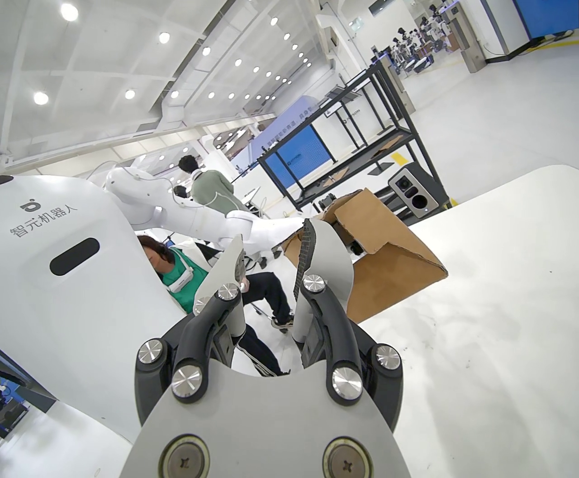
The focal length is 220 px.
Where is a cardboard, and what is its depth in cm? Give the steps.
Pixel: (399, 264)
Edges: (346, 195), (401, 300)
Apparent size = √((401 − 346)² + (300 − 195)²) = 119 px
Physical size ≈ 8.3 cm
Depth = focal length × physical size ÷ apparent size = 220 × 8.3 ÷ 119 = 15.3 cm
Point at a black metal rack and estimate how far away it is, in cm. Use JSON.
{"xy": [371, 155], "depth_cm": 134.6}
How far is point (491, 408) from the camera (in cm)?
23.4
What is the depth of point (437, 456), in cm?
23.7
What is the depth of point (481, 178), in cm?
145.6
